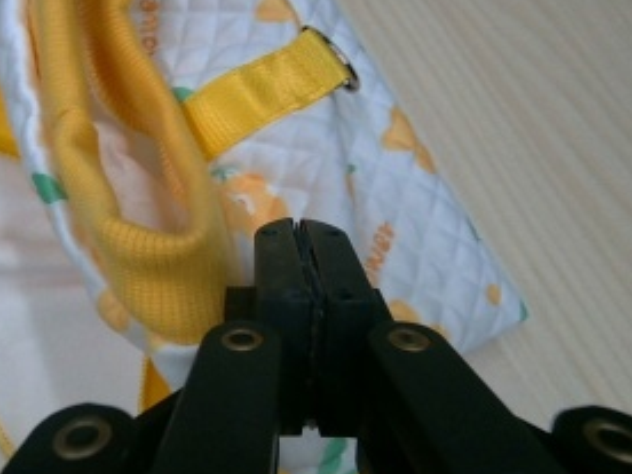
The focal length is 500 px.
The estimated distance from pixel column 198, row 67 to the yellow strap at pixel column 262, row 85 is 0.8 inches.
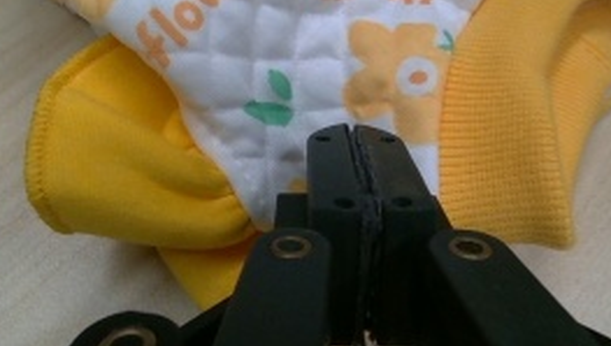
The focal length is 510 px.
The estimated distance from pixel column 226, row 12 to the yellow ribbed cuff at pixel column 121, row 173 is 1.5 inches.
